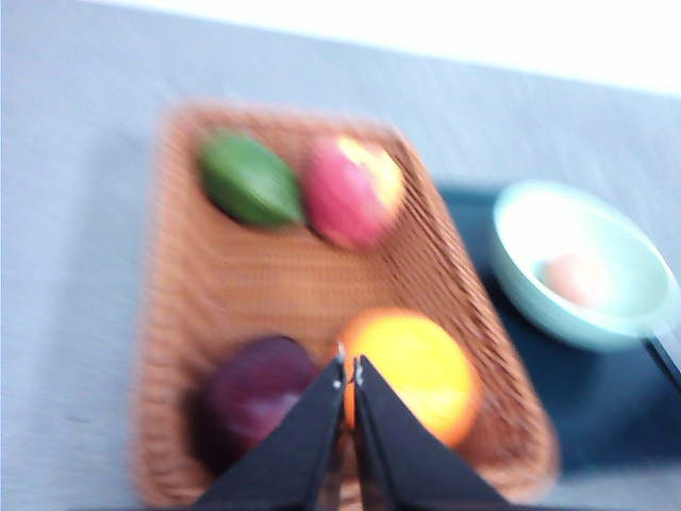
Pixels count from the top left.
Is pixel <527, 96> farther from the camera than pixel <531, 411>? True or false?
True
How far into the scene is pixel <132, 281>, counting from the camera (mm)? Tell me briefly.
Depth: 327 mm.
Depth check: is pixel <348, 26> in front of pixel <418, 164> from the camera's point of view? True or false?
False
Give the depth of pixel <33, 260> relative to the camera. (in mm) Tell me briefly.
Roughly 320 mm.
